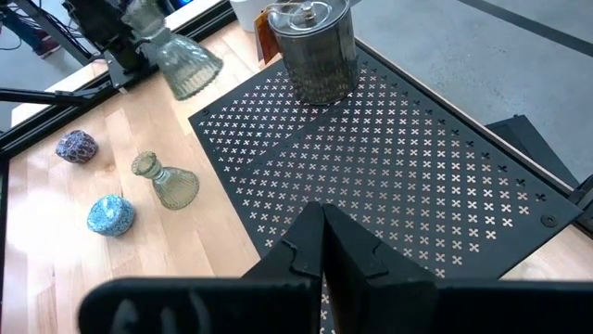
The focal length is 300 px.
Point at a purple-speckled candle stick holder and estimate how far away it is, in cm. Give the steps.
Location: (77, 147)
Opposite edges: (68, 161), (85, 134)
Size in pixels = sqrt((85 - 68)^2 + (161 - 134)^2) = 32 px
True size ≈ 6.0 cm
Distance = focal length * true size / size in pixels = 300 * 6.0 / 32 = 56.2 cm
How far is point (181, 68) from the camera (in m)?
0.314
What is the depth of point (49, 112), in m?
0.678
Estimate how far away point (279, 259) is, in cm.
6.5
